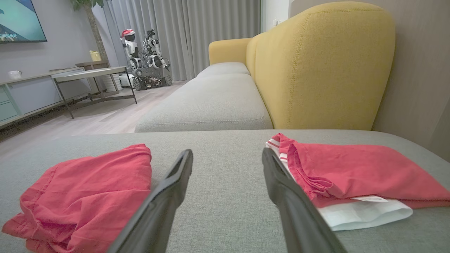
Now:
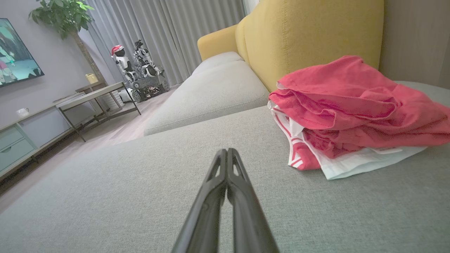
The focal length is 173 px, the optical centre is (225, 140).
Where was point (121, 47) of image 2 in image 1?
[132, 32]
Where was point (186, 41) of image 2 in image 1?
[198, 42]
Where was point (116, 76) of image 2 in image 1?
[120, 59]
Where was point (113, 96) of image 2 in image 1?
[113, 78]
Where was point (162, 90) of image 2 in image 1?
[164, 84]
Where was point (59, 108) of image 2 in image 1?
[54, 79]
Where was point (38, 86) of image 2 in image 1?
[38, 51]
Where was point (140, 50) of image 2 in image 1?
[151, 39]
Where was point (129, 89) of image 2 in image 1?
[131, 75]
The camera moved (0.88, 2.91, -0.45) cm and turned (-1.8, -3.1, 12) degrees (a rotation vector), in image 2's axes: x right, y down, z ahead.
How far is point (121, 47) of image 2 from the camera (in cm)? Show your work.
Match in image 1: (132, 32)
Lens distortion: small
With the camera's turn undone = (132, 32) rotated by (1.8, 3.1, -12) degrees = (122, 48)
Disparity in x = 122 − 121 = 1 px, too small to triangulate
Depth ≈ 316.6 cm
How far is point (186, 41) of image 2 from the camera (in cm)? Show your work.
Match in image 1: (198, 42)
Lens distortion: small
With the camera's turn undone = (198, 42) rotated by (1.8, 3.1, -12) degrees = (187, 43)
Disparity in y = 43 − 41 = 2 px, too small to triangulate
Depth ≈ 338.6 cm
